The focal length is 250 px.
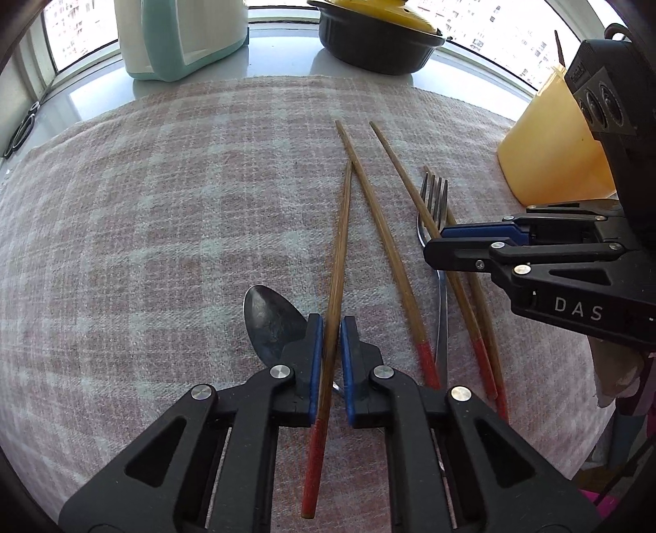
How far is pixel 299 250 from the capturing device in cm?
14.0

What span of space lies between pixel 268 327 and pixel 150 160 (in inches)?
6.02

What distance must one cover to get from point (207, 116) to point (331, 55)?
0.621ft

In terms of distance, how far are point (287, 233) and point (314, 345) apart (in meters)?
0.070

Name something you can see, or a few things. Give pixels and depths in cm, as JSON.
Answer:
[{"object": "spoon", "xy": [271, 320], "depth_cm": 10.9}]

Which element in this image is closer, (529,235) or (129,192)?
(529,235)

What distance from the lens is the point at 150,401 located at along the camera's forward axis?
3.68 inches

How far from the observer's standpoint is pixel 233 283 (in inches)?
4.99

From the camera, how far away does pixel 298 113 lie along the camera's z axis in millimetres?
183

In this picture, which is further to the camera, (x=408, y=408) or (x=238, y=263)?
(x=238, y=263)

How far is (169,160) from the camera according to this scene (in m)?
0.146

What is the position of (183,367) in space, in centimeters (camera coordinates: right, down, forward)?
(-7.4, 5.6, 10.6)

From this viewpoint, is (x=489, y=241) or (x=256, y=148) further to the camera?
(x=256, y=148)

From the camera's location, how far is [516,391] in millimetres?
131

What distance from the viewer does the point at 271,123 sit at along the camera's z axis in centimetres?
17.4

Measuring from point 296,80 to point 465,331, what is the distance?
0.860 feet

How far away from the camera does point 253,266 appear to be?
132 mm

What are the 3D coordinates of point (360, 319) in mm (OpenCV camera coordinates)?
(17, 33, 133)
